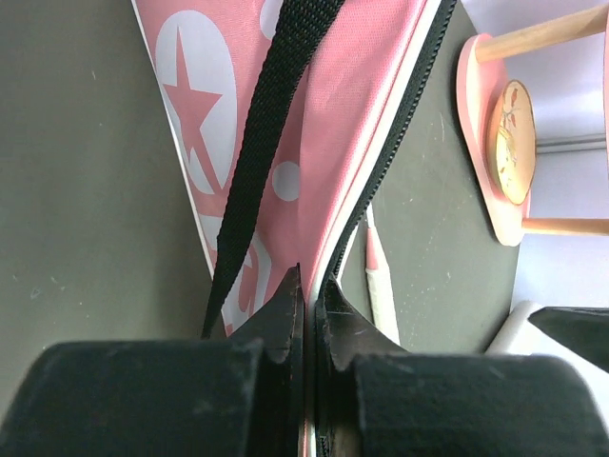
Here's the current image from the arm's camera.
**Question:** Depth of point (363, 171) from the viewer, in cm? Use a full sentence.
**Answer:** Point (363, 171) lies at roughly 10 cm from the camera.

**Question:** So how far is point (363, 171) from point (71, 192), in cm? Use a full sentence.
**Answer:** The vector from point (363, 171) to point (71, 192) has a length of 18 cm.

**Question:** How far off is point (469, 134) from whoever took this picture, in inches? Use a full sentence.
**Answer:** From the lens, point (469, 134) is about 21 in away.

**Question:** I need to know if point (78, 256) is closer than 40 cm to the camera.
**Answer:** Yes

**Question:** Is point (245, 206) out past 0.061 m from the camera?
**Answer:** Yes

